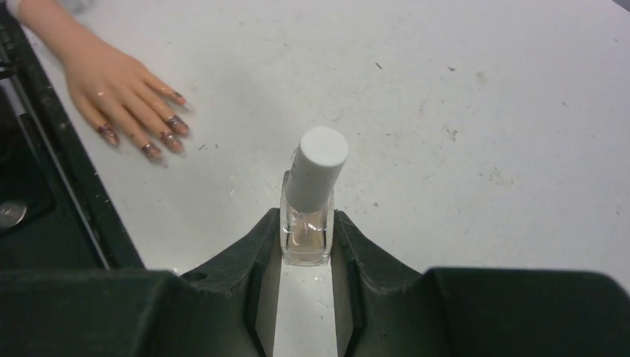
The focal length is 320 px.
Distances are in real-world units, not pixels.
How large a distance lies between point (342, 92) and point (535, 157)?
9.16 inches

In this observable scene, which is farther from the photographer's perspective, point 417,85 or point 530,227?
point 417,85

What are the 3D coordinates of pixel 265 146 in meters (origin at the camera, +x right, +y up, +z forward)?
(-0.053, 0.035, 0.362)

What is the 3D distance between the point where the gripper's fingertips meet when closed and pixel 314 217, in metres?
0.029

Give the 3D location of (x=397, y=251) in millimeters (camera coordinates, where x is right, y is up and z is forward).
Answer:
(83, -73, 317)

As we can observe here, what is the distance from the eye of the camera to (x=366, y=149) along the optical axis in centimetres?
36.2

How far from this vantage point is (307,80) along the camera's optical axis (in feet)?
1.307

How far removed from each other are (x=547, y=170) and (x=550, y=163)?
0.012 metres

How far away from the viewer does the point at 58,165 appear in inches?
13.89

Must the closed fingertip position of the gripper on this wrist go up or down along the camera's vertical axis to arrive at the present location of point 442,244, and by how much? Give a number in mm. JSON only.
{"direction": "down", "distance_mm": 48}

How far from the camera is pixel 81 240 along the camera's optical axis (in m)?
0.318

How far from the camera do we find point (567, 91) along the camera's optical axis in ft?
1.306

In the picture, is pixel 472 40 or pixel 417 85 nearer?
pixel 417 85

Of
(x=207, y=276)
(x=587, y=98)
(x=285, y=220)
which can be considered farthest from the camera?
(x=587, y=98)

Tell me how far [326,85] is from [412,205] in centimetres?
17.8

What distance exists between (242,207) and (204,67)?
195 millimetres

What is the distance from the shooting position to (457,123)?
0.377 meters

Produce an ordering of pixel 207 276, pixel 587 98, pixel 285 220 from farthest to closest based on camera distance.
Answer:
pixel 587 98, pixel 285 220, pixel 207 276

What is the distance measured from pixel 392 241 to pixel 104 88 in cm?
34.3

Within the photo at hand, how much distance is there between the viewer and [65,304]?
3.1cm

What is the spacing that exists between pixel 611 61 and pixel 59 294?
59.0 centimetres

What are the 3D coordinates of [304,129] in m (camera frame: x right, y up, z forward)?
(-0.009, 0.056, 0.371)

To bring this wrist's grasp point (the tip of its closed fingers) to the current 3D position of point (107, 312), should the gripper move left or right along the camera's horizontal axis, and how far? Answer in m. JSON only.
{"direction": "left", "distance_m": 0.016}

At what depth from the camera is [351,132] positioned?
1.215ft

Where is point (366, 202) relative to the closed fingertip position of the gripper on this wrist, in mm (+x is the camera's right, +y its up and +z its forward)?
(59, -7, 188)

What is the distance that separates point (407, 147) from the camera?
1.193 feet

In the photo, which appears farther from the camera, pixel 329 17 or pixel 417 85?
pixel 329 17
